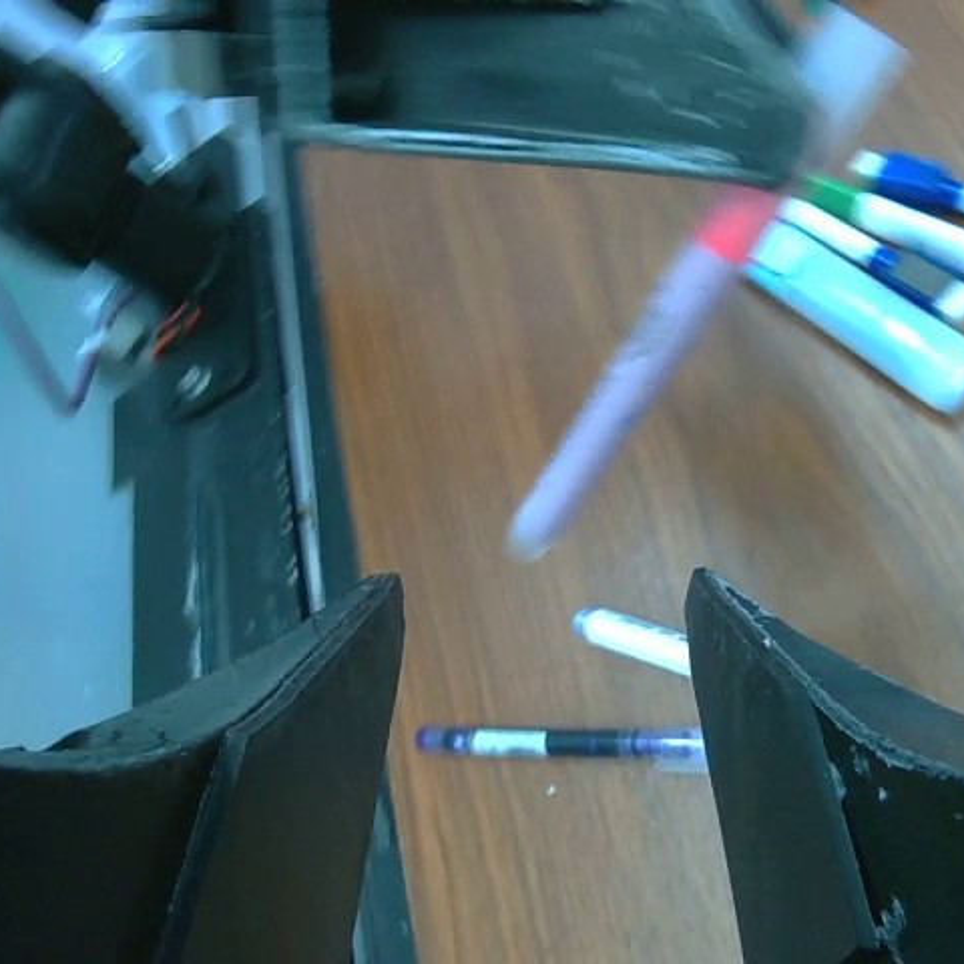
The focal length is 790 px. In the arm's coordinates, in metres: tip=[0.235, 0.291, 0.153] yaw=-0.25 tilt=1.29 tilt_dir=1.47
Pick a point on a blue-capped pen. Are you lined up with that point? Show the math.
Blue-capped pen: pixel (916, 181)
Going straight down, the gripper lands at: (735, 682)
Error right in the image ≈ 0.083 m
Error up in the image ≈ 0.160 m
Image right, in the arm's axes = (cos(yaw), sin(yaw)) = (cos(-0.25), sin(-0.25)) = (0.969, -0.247)
Image up, in the arm's axes = (-sin(yaw), cos(yaw)) = (0.247, 0.969)
Move = error right * image right + error up * image up = 0.083 * (0.969, -0.247) + 0.160 * (0.247, 0.969) = (0.120, 0.135) m
Goal = tip + move = (0.235, 0.291) + (0.120, 0.135) = (0.355, 0.426) m
Distance to move = sqrt(0.120^2 + 0.135^2) = 0.181 m
Lined up (within 0.02 m)? 0.181 >= 0.02, so no
